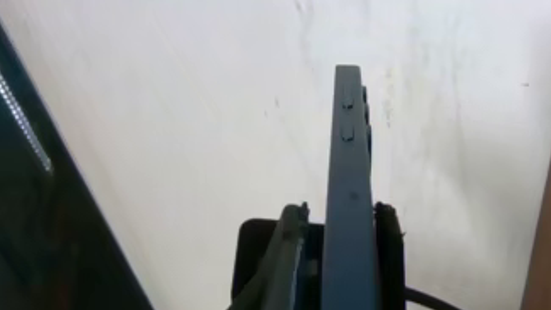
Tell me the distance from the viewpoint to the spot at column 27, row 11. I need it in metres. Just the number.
0.363

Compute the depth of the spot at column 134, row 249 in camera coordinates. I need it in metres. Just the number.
0.482

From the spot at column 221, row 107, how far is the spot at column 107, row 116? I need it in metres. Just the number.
0.077

